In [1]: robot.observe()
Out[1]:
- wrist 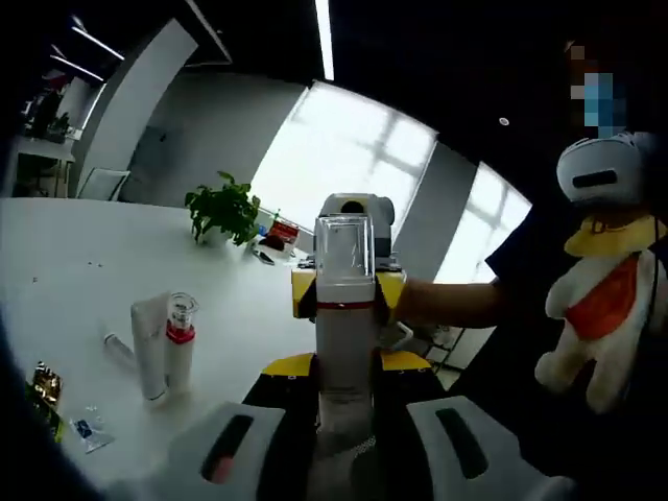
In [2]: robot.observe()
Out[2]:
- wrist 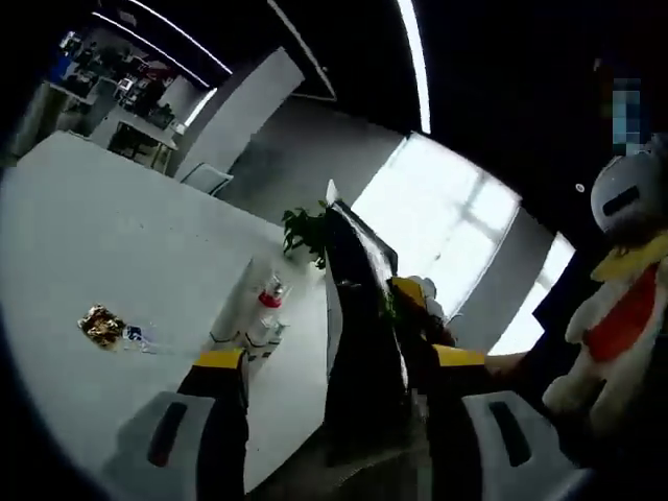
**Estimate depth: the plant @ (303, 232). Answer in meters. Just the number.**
1.07

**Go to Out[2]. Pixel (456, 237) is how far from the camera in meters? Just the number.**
2.33

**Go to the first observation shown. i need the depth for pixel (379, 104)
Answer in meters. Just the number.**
2.33

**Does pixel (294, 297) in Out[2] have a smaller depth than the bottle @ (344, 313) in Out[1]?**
No.

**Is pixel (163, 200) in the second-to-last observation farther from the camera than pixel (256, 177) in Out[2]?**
No.

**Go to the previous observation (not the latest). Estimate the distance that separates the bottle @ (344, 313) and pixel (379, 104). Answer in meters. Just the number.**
2.95

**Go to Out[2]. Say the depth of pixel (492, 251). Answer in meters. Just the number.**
2.15

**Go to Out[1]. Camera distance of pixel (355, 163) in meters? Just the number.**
2.43

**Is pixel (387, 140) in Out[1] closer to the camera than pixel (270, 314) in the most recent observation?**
No.

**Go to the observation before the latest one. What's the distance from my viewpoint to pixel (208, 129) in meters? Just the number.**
2.22

